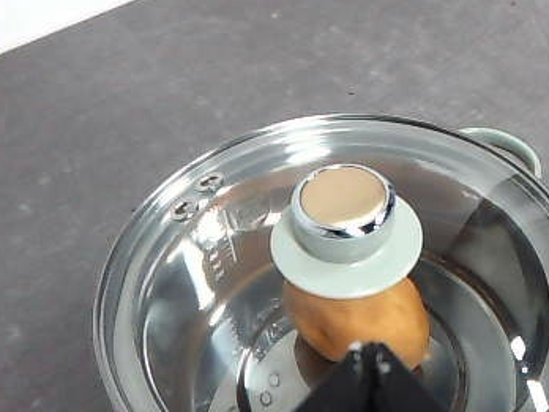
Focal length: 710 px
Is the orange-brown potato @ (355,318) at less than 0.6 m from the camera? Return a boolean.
True
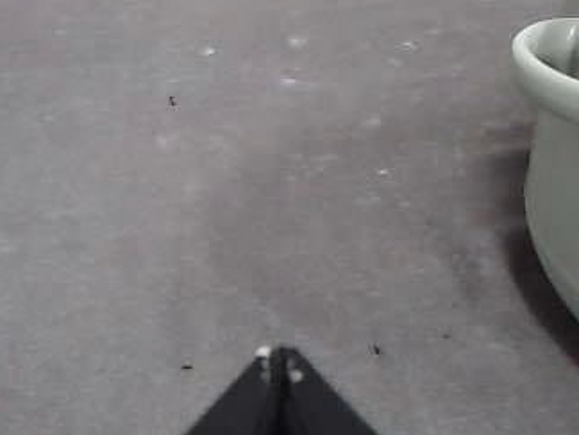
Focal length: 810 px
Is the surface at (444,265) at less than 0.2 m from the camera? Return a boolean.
False
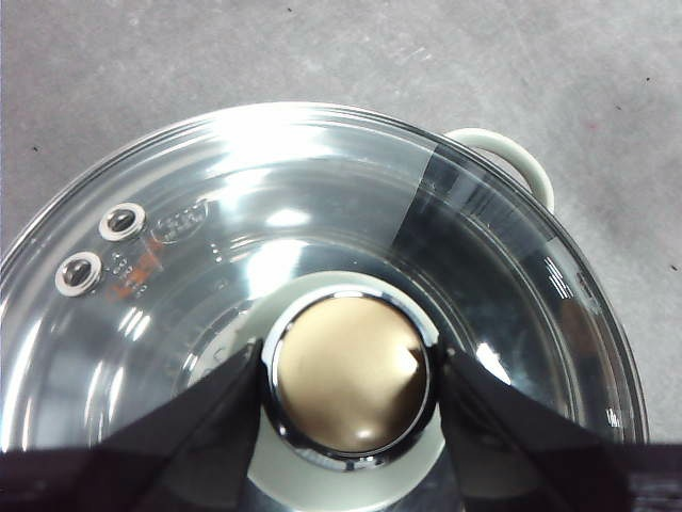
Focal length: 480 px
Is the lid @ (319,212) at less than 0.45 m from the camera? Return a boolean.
True
